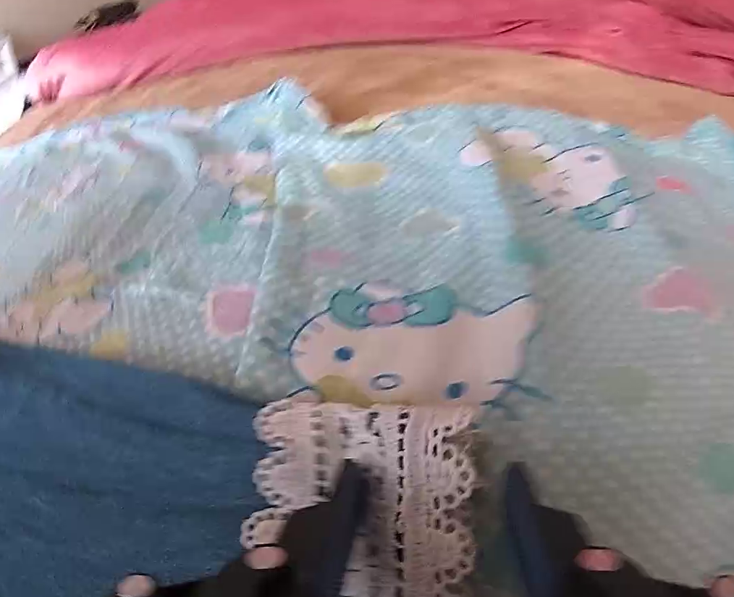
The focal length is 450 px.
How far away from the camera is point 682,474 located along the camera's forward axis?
10.8 centimetres

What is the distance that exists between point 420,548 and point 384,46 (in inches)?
24.43

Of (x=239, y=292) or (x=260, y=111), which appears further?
(x=260, y=111)

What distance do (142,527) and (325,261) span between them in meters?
0.138

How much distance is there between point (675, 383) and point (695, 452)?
29 millimetres

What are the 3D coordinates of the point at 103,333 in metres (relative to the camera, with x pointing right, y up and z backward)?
(-0.132, -0.012, -0.193)

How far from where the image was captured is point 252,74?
504mm

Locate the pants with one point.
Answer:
(40,468)

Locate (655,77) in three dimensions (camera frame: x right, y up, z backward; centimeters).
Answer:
(40.2, 34.9, -49.8)

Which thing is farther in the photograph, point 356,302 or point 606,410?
point 356,302

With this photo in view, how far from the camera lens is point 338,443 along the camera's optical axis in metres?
0.114

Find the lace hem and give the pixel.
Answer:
(394, 540)

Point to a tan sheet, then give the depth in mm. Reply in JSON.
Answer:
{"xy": [583, 84], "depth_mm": 430}

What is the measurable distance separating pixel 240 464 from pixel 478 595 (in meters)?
0.077

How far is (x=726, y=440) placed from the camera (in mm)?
114

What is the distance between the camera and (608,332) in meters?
0.153

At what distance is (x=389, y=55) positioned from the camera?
50.6cm

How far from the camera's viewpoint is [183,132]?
1.188 feet

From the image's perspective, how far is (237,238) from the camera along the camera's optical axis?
23.6cm

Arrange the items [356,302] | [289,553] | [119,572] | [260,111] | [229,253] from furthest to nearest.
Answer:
1. [260,111]
2. [229,253]
3. [356,302]
4. [119,572]
5. [289,553]
